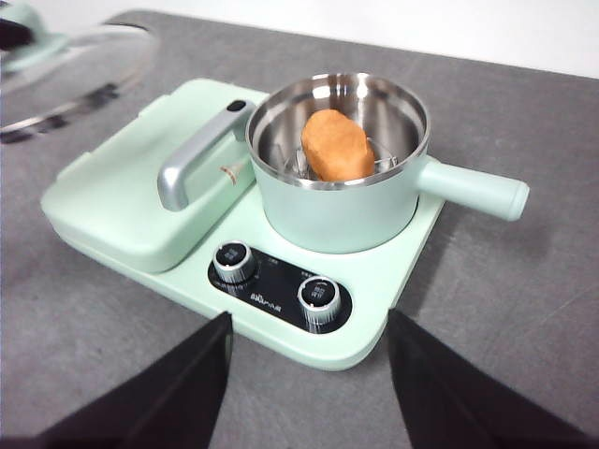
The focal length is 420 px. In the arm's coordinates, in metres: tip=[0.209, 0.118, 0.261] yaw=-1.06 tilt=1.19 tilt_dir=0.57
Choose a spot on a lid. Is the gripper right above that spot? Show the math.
Lid: pixel (103, 205)
Going straight down, the gripper lands: below the picture
Gap right in the picture ≈ -0.213 m
Gap up in the picture ≈ 0.230 m
Picture right, in the arm's axes = (cos(yaw), sin(yaw)) = (cos(-1.06), sin(-1.06)) = (0.489, -0.872)
Picture up, in the arm's axes = (-sin(yaw), cos(yaw)) = (0.872, 0.489)
Move = gap right × picture right + gap up × picture up = -0.213 × (0.489, -0.872) + 0.230 × (0.872, 0.489) = (0.096, 0.298) m
Goal = tip + move = (0.209, 0.118) + (0.096, 0.298) = (0.305, 0.416) m
Length of the move = √(0.096² + 0.298²) = 0.313 m
Lined up (within 0.02 m)? 0.313 ≥ 0.02, so no
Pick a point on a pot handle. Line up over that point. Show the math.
Pot handle: pixel (496, 195)
Going straight down, the gripper lands: below the picture
Gap right in the picture ≈ 0.127 m
Gap up in the picture ≈ 0.179 m
Picture right, in the arm's axes = (cos(yaw), sin(yaw)) = (cos(-1.06), sin(-1.06)) = (0.489, -0.872)
Picture up, in the arm's axes = (-sin(yaw), cos(yaw)) = (0.872, 0.489)
Move = gap right × picture right + gap up × picture up = 0.127 × (0.489, -0.872) + 0.179 × (0.872, 0.489) = (0.218, -0.023) m
Goal = tip + move = (0.209, 0.118) + (0.218, -0.023) = (0.427, 0.095) m
Length of the move = √(0.218² + (-0.023)²) = 0.219 m
Lined up before moving (within 0.02 m)? 0.219 ≥ 0.02, so no
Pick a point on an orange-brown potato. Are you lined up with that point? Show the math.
Orange-brown potato: pixel (340, 154)
Going straight down, the gripper lands: below the picture
Gap right in the picture ≈ 0.012 m
Gap up in the picture ≈ 0.222 m
Picture right, in the arm's axes = (cos(yaw), sin(yaw)) = (cos(-1.06), sin(-1.06)) = (0.489, -0.872)
Picture up, in the arm's axes = (-sin(yaw), cos(yaw)) = (0.872, 0.489)
Move = gap right × picture right + gap up × picture up = 0.012 × (0.489, -0.872) + 0.222 × (0.872, 0.489) = (0.199, 0.098) m
Goal = tip + move = (0.209, 0.118) + (0.199, 0.098) = (0.408, 0.216) m
Length of the move = √(0.199² + 0.098²) = 0.222 m
Lined up (within 0.02 m)? 0.222 ≥ 0.02, so no
